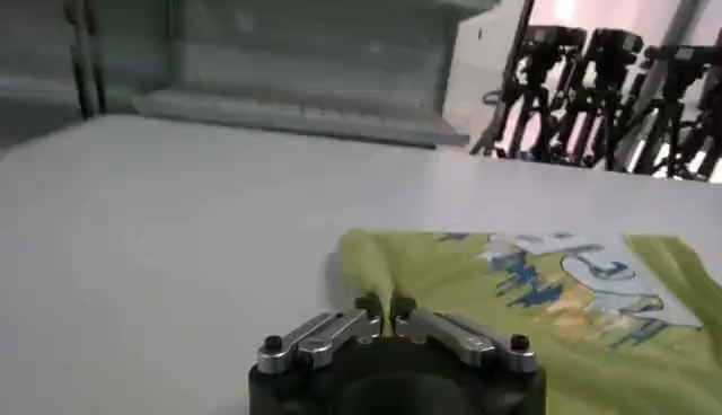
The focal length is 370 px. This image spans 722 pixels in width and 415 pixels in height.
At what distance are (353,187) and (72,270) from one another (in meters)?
0.262

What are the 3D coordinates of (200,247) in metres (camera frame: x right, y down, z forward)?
(-0.117, 0.026, 0.267)

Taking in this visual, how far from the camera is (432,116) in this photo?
4.169 feet

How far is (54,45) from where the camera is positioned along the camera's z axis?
3.855ft

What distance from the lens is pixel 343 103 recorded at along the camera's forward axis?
122.4 cm

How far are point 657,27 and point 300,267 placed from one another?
2.081 m

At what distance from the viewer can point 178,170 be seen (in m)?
0.389

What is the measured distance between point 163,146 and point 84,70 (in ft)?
1.794

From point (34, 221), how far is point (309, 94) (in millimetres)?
1106

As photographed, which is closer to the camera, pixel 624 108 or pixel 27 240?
pixel 27 240

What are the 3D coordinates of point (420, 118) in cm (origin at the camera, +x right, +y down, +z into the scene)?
(18.6, -29.9, 119.4)

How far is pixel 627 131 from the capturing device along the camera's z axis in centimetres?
142.5

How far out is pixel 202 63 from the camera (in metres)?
1.245

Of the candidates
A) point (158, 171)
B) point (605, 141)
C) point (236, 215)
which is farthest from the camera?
point (605, 141)

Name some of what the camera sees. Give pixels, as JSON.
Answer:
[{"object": "shirt", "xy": [542, 306]}]

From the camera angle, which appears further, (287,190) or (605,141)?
(605,141)

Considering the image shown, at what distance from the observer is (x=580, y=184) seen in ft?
1.851

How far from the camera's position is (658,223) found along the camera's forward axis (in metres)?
0.452
